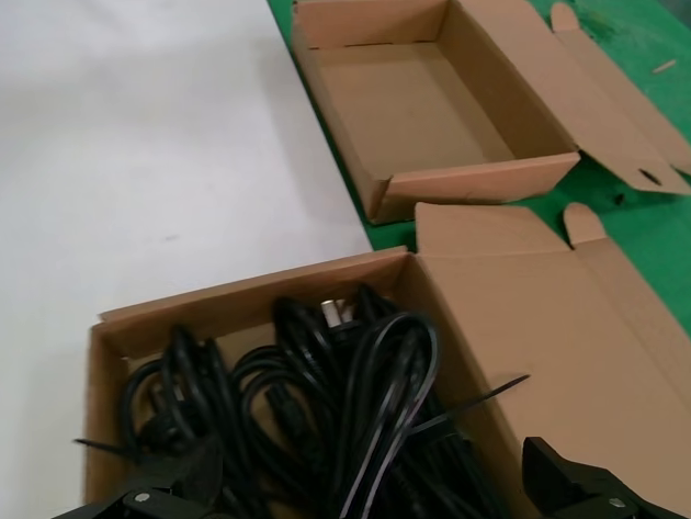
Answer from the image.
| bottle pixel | Not visible. |
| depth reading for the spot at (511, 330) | 27.1 centimeters. |
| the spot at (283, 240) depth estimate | 32.5 centimeters. |
